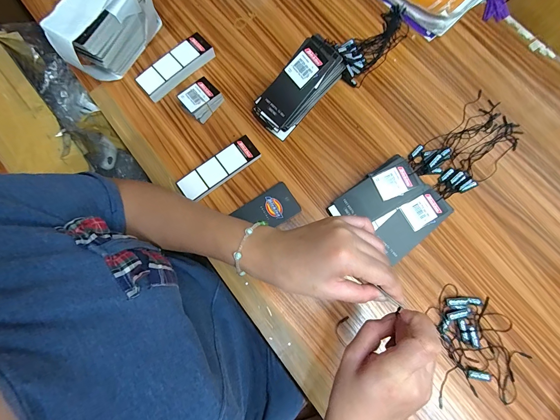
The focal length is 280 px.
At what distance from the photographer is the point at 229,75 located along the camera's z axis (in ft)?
1.470

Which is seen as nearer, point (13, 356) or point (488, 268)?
point (13, 356)

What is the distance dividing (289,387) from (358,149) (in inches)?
15.80

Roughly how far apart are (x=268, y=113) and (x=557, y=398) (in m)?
0.513

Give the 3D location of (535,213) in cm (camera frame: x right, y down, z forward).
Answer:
(36.1, 0.5, 39.6)

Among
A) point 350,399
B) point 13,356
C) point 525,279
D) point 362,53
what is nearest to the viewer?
point 13,356

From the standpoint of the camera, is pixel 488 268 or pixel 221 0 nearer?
pixel 488 268

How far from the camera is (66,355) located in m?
0.168

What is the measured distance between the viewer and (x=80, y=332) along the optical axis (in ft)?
0.584

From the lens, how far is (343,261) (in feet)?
0.710

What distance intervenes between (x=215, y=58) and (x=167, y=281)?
359mm

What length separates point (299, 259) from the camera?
233mm

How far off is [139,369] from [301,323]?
0.213m

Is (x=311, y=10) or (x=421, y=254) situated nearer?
(x=421, y=254)

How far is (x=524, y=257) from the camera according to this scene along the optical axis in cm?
38.3

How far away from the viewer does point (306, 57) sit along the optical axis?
0.366 metres

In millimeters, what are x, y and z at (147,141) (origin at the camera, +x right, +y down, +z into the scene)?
(-201, -105, 427)

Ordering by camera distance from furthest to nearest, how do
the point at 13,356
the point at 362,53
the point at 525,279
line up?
1. the point at 362,53
2. the point at 525,279
3. the point at 13,356

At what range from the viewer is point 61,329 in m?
0.169

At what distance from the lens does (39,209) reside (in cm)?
22.1

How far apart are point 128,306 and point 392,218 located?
316 mm

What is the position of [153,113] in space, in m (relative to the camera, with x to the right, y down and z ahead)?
(-0.193, -0.148, 0.430)

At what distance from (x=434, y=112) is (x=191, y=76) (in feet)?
1.234
